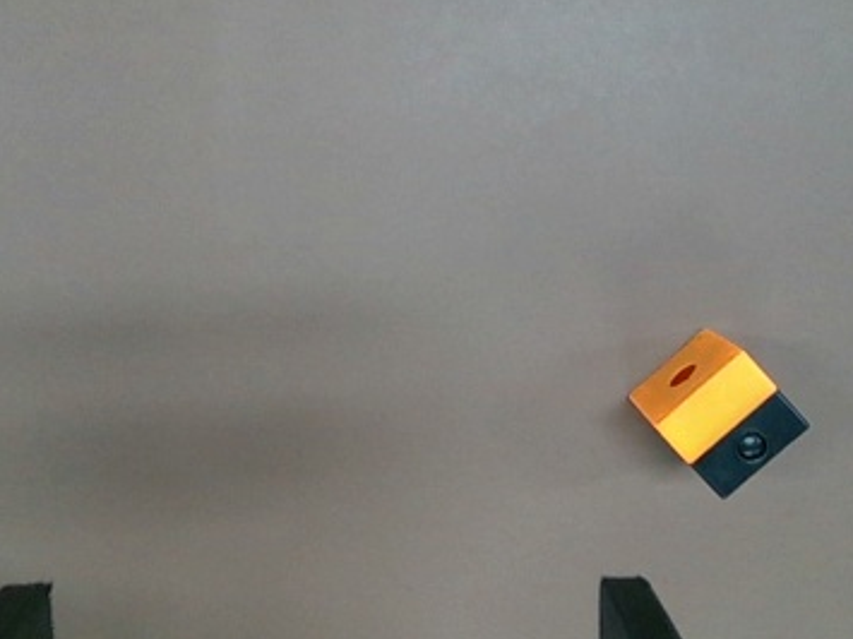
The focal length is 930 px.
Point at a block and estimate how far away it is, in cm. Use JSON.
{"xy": [710, 399], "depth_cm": 56.8}
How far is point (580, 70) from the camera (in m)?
0.62
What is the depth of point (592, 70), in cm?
62.0
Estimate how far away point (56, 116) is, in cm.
63.1
